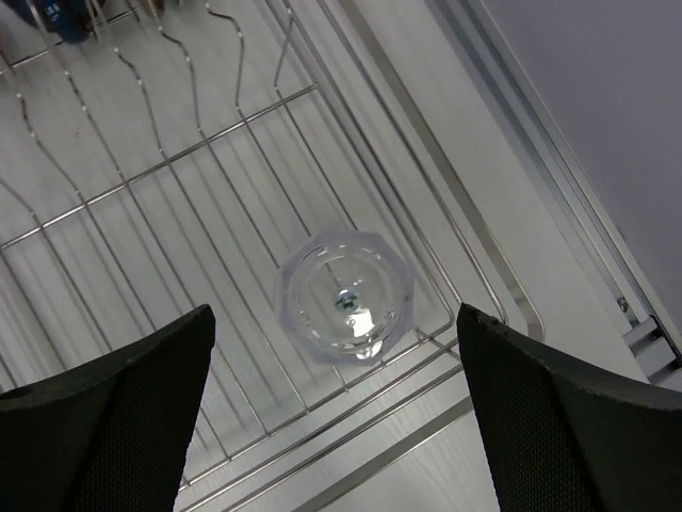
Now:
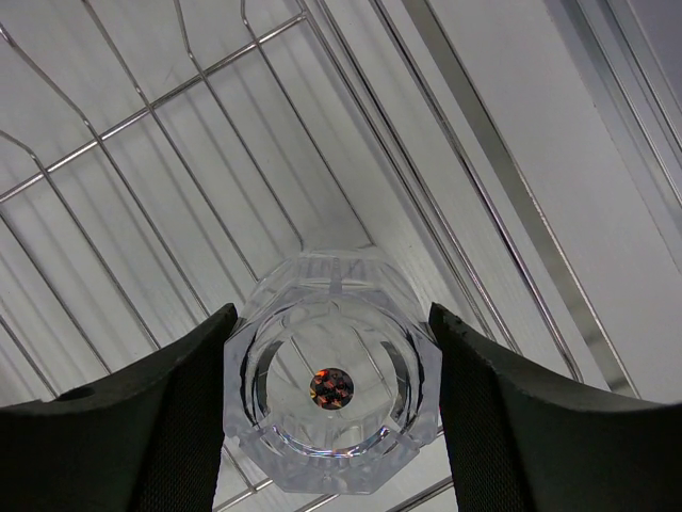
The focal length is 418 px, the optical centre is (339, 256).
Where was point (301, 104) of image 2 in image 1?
[313, 144]
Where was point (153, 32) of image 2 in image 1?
[209, 92]
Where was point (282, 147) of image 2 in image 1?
[299, 174]
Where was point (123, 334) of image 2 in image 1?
[167, 312]
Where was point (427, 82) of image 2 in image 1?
[402, 133]
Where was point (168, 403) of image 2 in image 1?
on the gripper
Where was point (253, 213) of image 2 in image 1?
[275, 221]
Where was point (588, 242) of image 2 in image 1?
[521, 247]
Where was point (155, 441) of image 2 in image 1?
on the gripper
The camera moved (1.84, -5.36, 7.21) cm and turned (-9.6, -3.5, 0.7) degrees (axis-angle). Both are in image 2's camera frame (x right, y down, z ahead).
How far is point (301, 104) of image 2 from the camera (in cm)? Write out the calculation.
Match in image 1: (313, 144)
Lens distortion: small
Without the rotation = (313, 144) rotated by (9.6, 3.5, -0.7) degrees = (336, 65)
Parallax in y = 65 - 104 = -39 px
Pixels from centre = 65 - 256 = -191 px
Depth = (focal length * move down - pixels from centre * move ahead) / parallax = (418 * (-5.36) - (-191) * 7.21) / (-39) = (-2240.48 - (-1377.11)) / (-39) = -863.37 / (-39) = 22.1 cm
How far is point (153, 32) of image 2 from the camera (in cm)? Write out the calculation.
Match in image 1: (209, 92)
Lens distortion: small
Without the rotation = (209, 92) rotated by (9.6, 3.5, -0.7) degrees = (224, 10)
Parallax in x = 224 - 153 = 71 px
Pixels from centre = 224 - 339 = -115 px
Depth = (focal length * move right - pixels from centre * move ahead) / parallax = (418 * 1.84 - (-115) * 7.21) / 71 = (769.12 - (-829.15)) / 71 = 1598.27 / 71 = 22.5 cm
